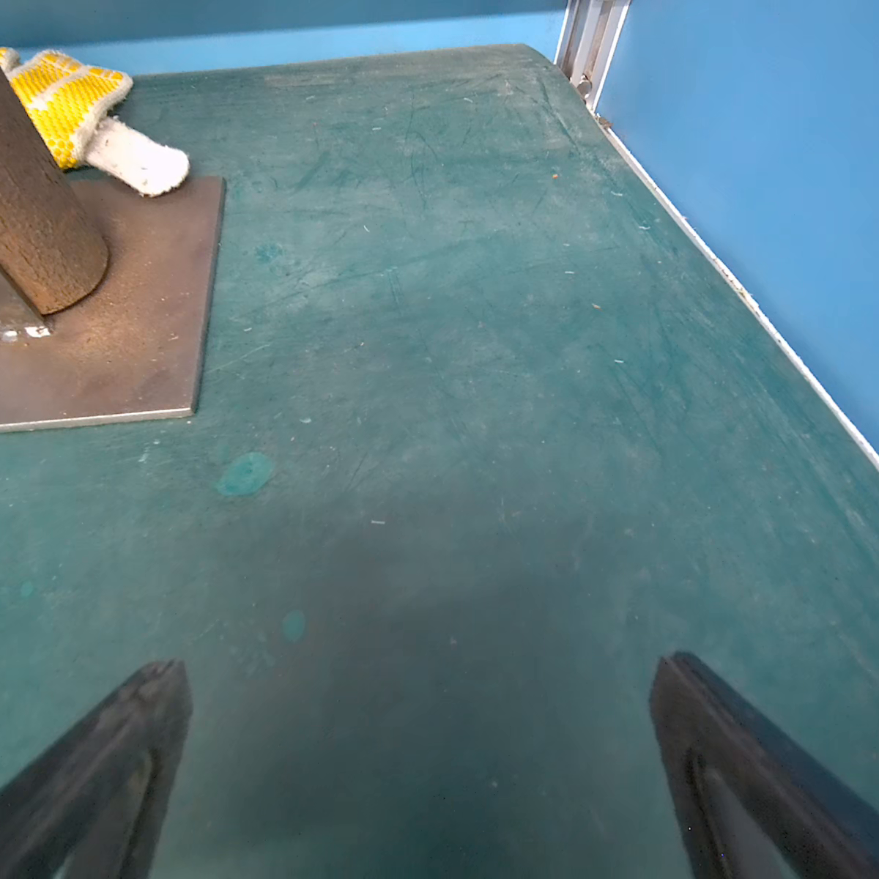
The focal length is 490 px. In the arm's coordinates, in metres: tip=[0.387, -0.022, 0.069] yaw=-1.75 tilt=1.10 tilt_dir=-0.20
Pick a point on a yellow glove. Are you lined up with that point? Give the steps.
Yellow glove: pixel (69, 93)
Where the gripper would land, going straight down: (398, 737)
Gap right in the picture ≈ -0.197 m
Gap up in the picture ≈ 0.297 m
Picture right, in the arm's axes = (cos(yaw), sin(yaw)) = (cos(-1.75), sin(-1.75)) = (-0.178, -0.984)
Picture up, in the arm's axes = (-sin(yaw), cos(yaw)) = (0.984, -0.178)
Move = gap right × picture right + gap up × picture up = -0.197 × (-0.178, -0.984) + 0.297 × (0.984, -0.178) = (0.327, 0.141) m
New position = tip + move = (0.387, -0.022) + (0.327, 0.141) = (0.714, 0.119) m
Length of the move = √(0.327² + 0.141²) = 0.356 m
Lined up (within 0.02 m)? 0.356 ≥ 0.02, so no
